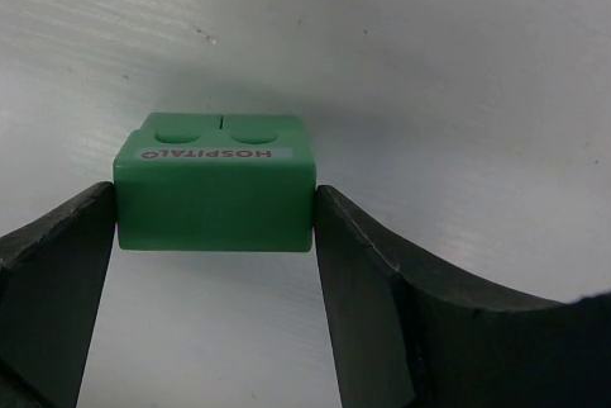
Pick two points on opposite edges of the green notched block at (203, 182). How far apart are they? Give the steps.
True size ≈ 5.8 cm
Edges: (115, 182), (315, 182)
Size in the image = 315 - 115 = 200 px
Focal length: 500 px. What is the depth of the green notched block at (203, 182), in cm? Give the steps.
Distance = focal length * true size / size in the image = 500 * 5.8 / 200 = 14.5 cm
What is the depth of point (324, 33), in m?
0.19
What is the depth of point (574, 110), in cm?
19.6
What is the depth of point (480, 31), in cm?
18.7
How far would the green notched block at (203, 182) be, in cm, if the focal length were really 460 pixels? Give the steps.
Distance = focal length * true size / size in the image = 460 * 5.8 / 200 = 13.3 cm
